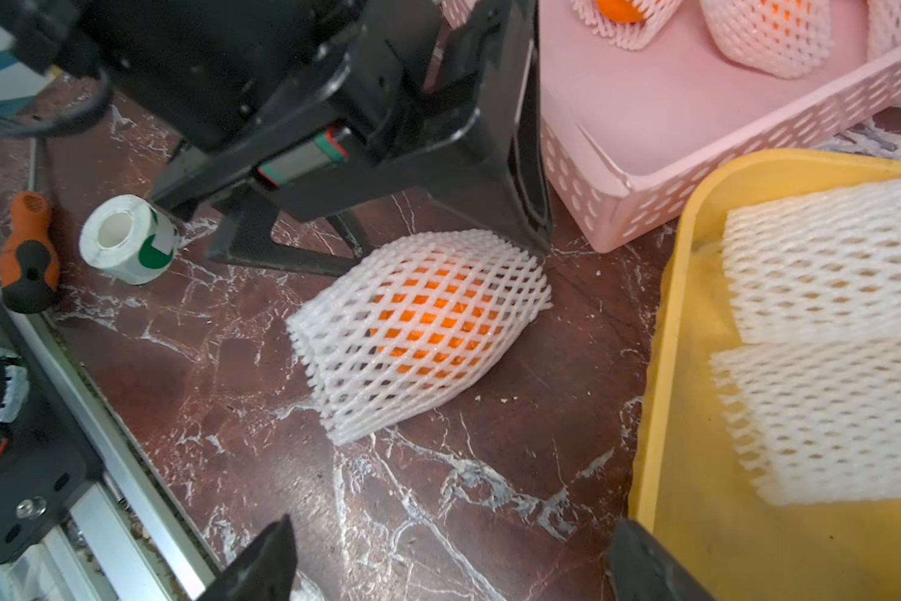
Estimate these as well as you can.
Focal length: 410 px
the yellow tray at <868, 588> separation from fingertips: 22.0cm
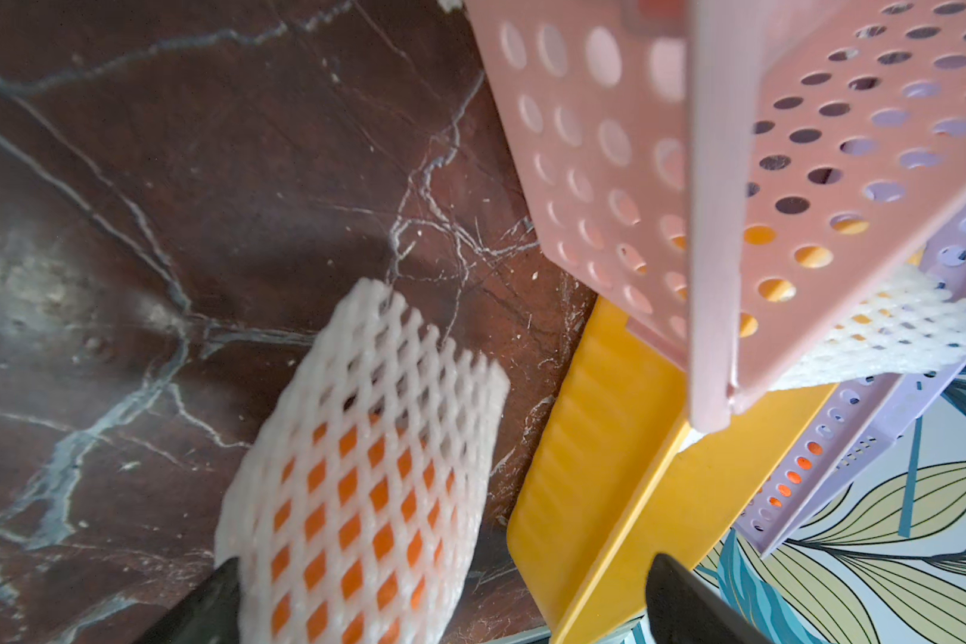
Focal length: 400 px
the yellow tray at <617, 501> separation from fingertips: 9.8cm
